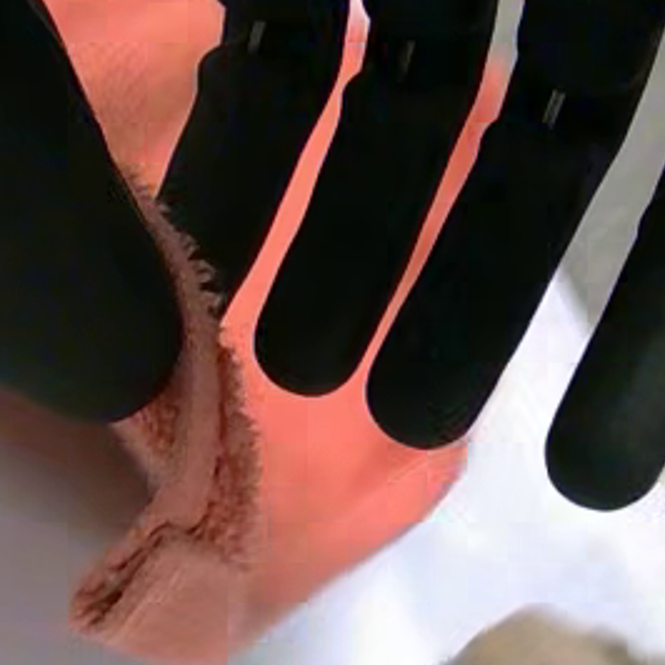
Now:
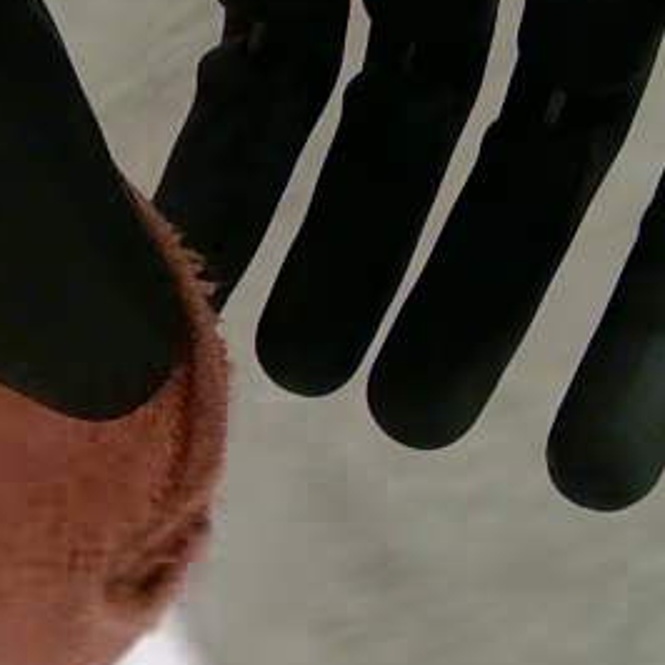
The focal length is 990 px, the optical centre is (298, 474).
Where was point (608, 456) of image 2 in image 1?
on the gripper
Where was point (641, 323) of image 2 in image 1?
on the gripper
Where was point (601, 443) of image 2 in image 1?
on the gripper
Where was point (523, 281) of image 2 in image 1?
on the gripper
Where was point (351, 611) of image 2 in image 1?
out of view
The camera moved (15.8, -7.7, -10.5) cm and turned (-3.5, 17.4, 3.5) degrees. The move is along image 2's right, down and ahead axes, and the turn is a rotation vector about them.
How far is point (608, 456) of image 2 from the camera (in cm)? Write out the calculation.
In image 1: it moves with the camera, so can't triangulate
Estimated depth ≈ 11.5 cm
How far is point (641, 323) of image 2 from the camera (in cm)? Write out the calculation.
In image 1: it moves with the camera, so can't triangulate
Estimated depth ≈ 11.5 cm
